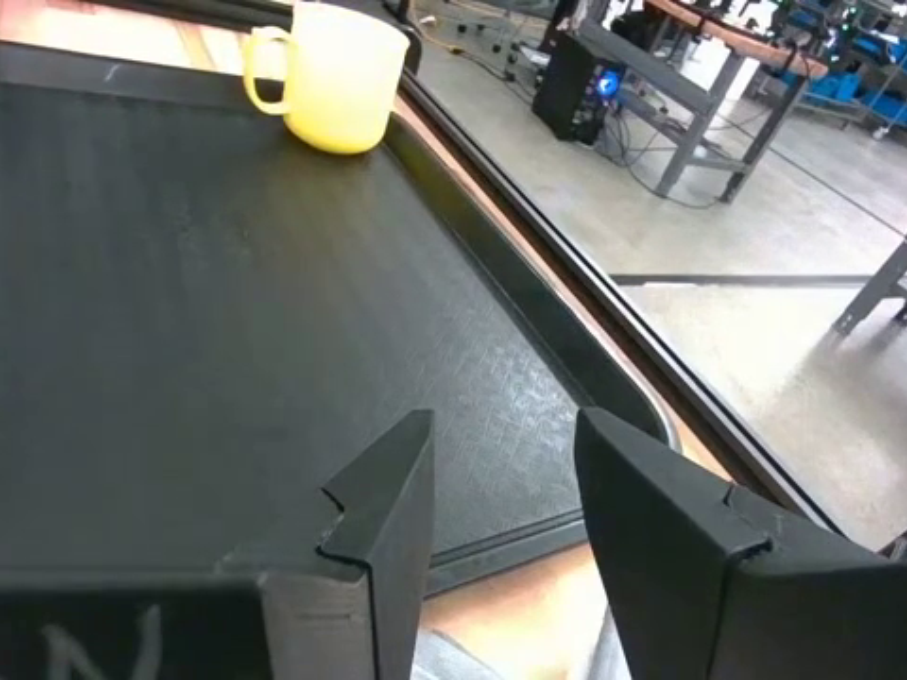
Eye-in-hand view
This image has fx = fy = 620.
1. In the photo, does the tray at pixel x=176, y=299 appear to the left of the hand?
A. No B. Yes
B
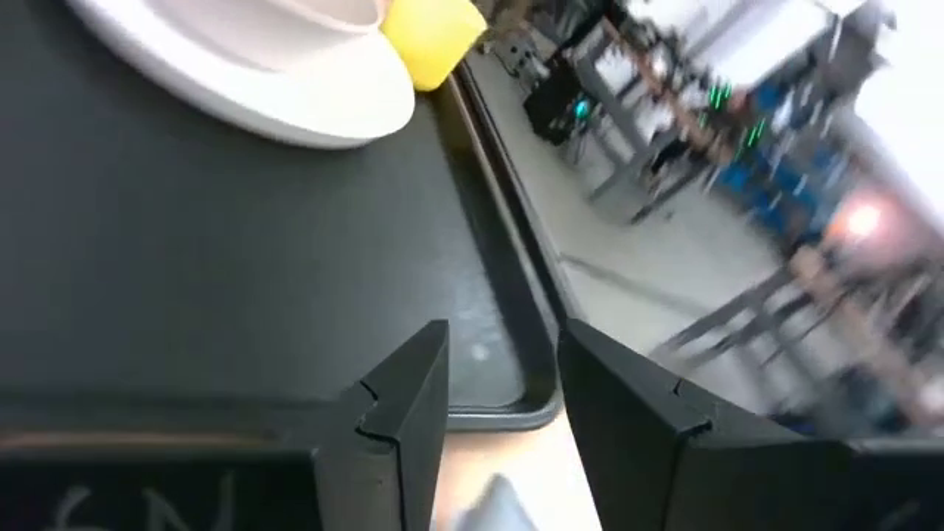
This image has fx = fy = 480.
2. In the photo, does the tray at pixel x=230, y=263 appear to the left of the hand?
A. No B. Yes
B
